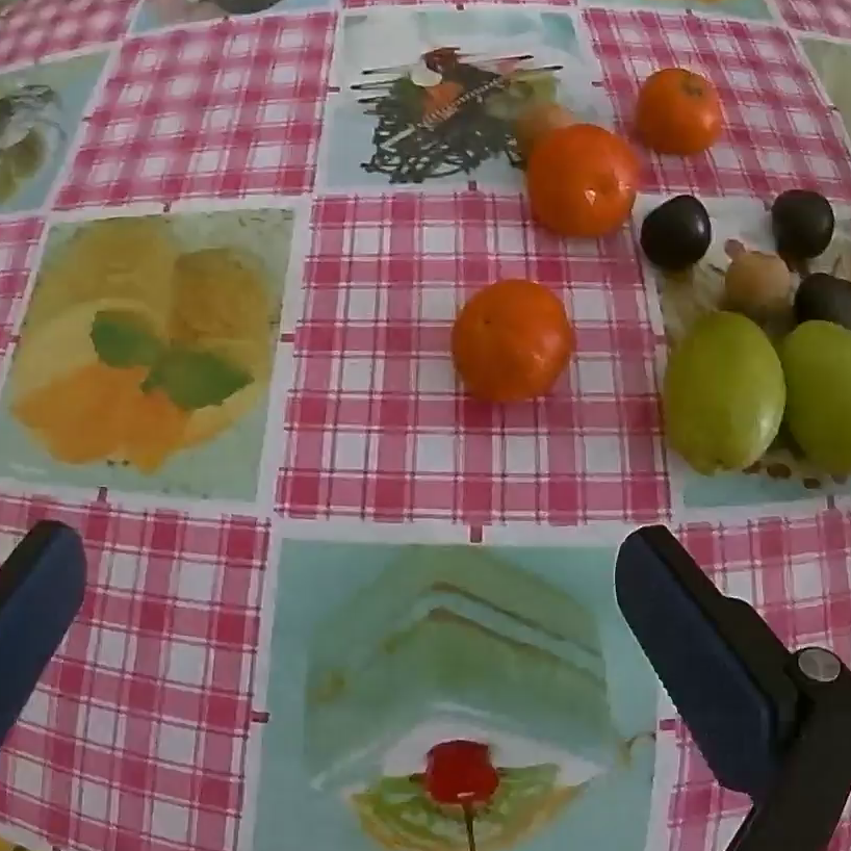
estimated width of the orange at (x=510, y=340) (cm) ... 4
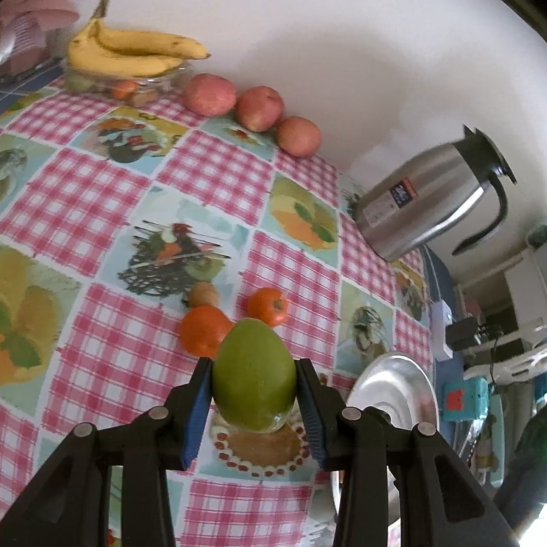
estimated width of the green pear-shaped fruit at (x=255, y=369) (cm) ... 3
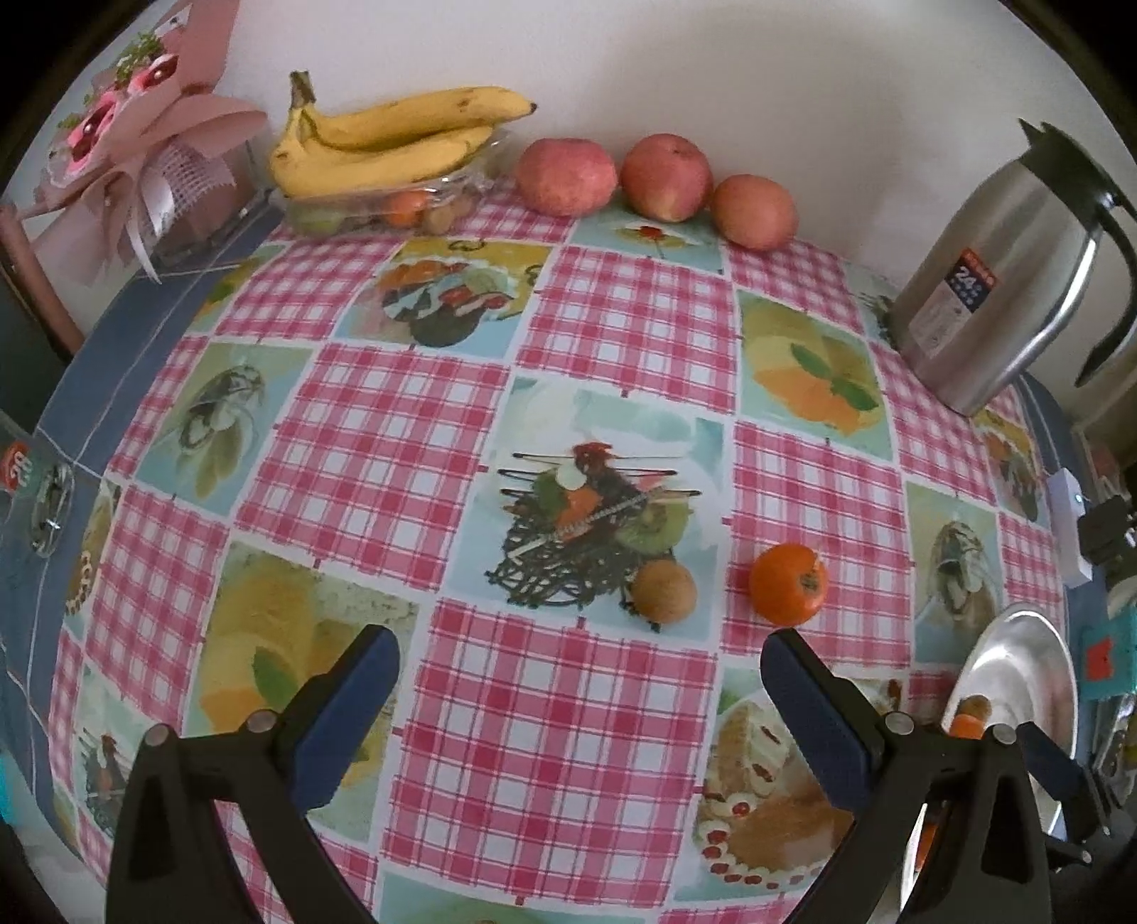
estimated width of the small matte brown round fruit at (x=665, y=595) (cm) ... 3
